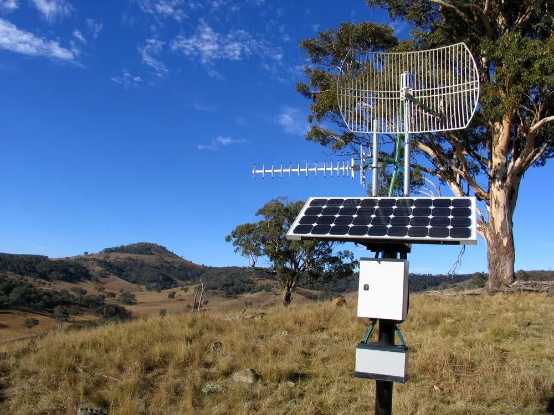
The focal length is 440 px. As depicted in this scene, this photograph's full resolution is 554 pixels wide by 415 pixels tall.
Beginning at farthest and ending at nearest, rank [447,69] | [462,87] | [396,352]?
[447,69]
[462,87]
[396,352]

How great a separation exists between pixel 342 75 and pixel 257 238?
21.2 meters

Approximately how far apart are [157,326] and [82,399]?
380 cm

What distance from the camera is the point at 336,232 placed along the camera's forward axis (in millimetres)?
3990

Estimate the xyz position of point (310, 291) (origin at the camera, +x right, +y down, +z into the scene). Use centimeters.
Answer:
(527, 1320, 6850)

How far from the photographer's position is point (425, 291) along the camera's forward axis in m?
17.4

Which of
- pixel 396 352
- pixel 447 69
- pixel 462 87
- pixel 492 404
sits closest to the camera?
pixel 396 352

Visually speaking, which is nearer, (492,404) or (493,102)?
(492,404)

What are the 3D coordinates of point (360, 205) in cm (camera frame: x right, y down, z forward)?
(85, -2, 441)

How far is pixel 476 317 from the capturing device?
408 inches

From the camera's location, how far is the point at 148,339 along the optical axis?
8.25m

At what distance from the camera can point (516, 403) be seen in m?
5.61

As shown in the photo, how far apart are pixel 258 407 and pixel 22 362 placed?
156 inches

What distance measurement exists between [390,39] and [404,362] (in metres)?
18.3

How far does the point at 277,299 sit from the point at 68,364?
117 feet

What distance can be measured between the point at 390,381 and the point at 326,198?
6.27ft

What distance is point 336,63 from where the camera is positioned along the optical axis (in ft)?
67.3

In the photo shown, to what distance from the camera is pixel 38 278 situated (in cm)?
7944

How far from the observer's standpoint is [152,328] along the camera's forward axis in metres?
9.27

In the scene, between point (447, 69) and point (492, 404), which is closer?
point (492, 404)

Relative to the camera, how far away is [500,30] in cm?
1691

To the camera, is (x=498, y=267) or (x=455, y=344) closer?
(x=455, y=344)

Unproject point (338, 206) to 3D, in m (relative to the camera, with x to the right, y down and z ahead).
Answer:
(0.63, -0.01, 4.50)
